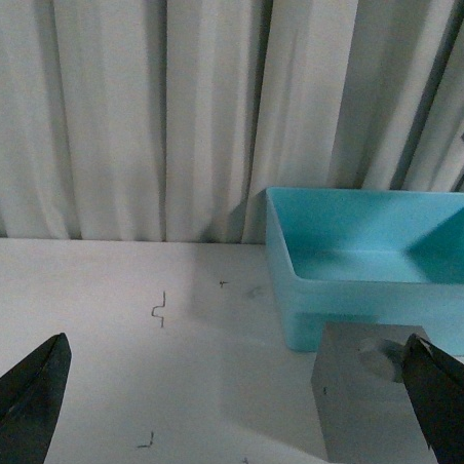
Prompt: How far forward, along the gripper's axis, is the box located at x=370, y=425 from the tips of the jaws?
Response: Along the tool axis, the box located at x=370, y=425 sits beyond the tool tip by 13.0 cm.

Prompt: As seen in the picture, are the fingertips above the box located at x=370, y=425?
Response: Yes.

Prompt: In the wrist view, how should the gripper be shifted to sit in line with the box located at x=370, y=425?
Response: To aim the arm at the box located at x=370, y=425, jog it 13.1 cm to the right and 20.6 cm down.

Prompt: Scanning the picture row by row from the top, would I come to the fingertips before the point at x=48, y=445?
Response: Yes.

